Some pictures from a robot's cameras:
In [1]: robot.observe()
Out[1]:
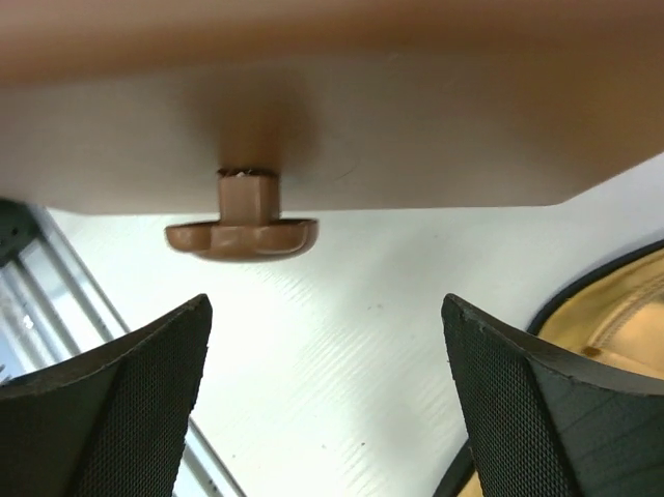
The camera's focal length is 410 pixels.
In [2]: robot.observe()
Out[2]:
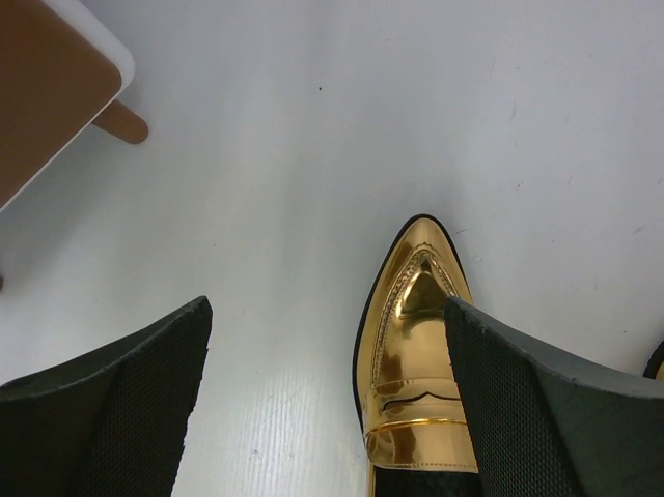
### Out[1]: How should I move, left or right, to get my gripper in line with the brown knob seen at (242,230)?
left

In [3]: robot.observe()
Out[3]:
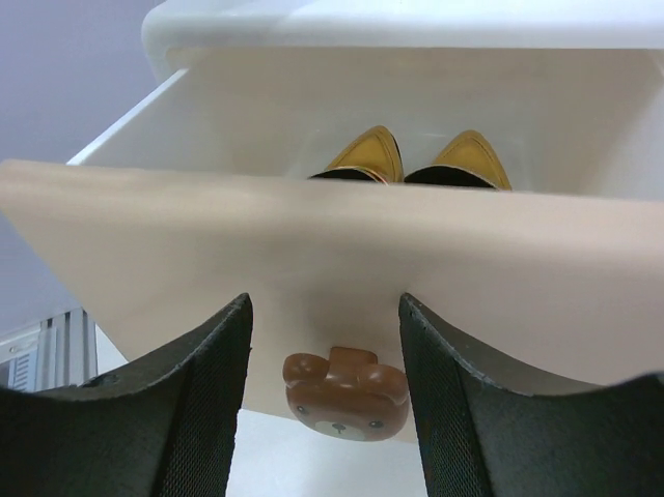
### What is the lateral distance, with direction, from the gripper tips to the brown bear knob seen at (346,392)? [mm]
right 8

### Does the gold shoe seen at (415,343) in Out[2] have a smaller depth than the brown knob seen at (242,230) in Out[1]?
No.

